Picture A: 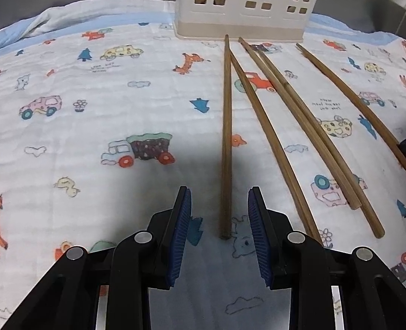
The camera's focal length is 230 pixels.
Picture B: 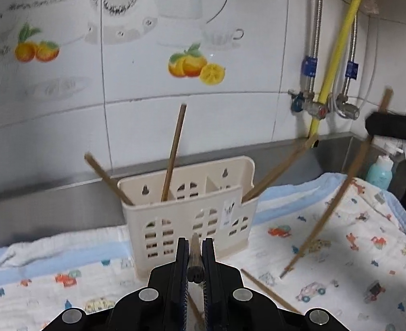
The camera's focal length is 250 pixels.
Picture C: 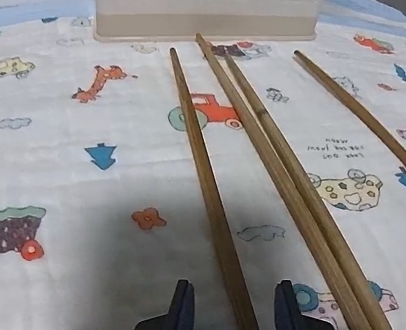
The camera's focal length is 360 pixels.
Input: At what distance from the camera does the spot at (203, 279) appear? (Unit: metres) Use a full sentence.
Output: The spot at (203, 279) is at a depth of 0.138 meters.
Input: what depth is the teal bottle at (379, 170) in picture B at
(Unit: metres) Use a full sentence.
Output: The teal bottle at (379, 170) in picture B lies at roughly 0.513 meters from the camera.
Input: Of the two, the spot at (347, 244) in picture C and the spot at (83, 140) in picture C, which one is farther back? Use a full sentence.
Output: Of the spot at (347, 244) in picture C and the spot at (83, 140) in picture C, the camera is farther from the spot at (83, 140) in picture C.
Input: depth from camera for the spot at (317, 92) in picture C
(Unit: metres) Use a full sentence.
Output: Measured from the camera, the spot at (317, 92) in picture C is 0.236 meters away.
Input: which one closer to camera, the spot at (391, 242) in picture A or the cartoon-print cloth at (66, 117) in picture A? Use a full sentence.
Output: Measured from the camera, the closer of the spot at (391, 242) in picture A and the cartoon-print cloth at (66, 117) in picture A is the spot at (391, 242) in picture A.
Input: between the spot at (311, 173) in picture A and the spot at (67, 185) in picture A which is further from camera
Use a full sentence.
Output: In terms of distance to the camera, between the spot at (311, 173) in picture A and the spot at (67, 185) in picture A the larger belongs to the spot at (311, 173) in picture A.
